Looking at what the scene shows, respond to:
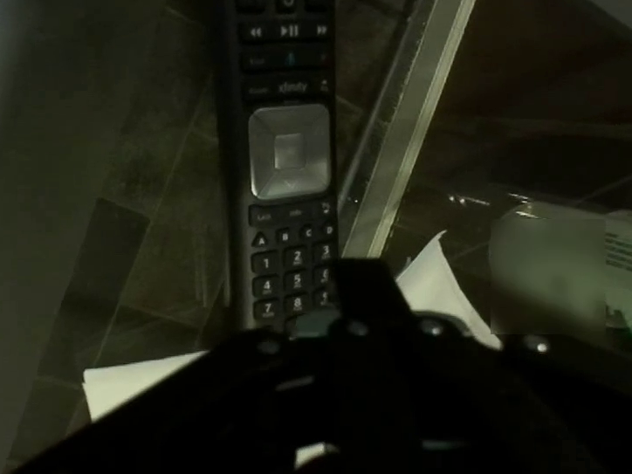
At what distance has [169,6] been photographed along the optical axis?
0.229 m

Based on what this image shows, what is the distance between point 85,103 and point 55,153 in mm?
21

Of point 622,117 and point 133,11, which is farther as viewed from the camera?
point 622,117

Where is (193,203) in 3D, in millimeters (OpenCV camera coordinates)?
(-49, -13, 253)

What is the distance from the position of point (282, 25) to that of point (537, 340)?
0.149 meters

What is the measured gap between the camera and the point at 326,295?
0.888 feet

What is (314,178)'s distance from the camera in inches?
9.85

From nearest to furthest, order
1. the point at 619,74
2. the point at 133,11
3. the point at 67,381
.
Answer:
the point at 133,11 → the point at 67,381 → the point at 619,74

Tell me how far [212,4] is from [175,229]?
0.284ft

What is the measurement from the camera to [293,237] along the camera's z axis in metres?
0.254

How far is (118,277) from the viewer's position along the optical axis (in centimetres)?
24.5

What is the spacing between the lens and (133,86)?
230mm

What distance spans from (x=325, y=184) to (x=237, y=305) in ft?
0.197

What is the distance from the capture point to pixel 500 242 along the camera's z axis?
1.100 feet

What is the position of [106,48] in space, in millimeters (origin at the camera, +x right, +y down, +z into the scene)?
(-75, -68, 222)

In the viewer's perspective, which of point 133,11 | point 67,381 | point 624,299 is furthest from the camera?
point 624,299

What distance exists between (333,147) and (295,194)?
0.024 meters

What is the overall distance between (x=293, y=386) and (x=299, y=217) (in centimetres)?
13.6

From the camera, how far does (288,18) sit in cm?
22.9

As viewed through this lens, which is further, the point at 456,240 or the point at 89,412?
the point at 456,240

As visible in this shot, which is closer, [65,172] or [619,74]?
[65,172]

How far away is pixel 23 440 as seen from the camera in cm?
24.2

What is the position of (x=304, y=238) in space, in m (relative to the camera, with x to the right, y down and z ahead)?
(-0.005, 0.001, 0.255)
